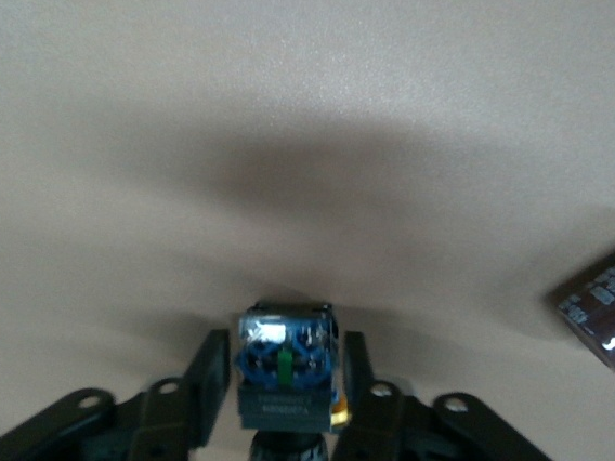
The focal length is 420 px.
Compute the depth of the button near column 286, row 357 in camera coordinates.
1. 614 millimeters 2. 1261 millimeters 3. 299 millimeters 4. 146 millimeters
Answer:
4. 146 millimeters
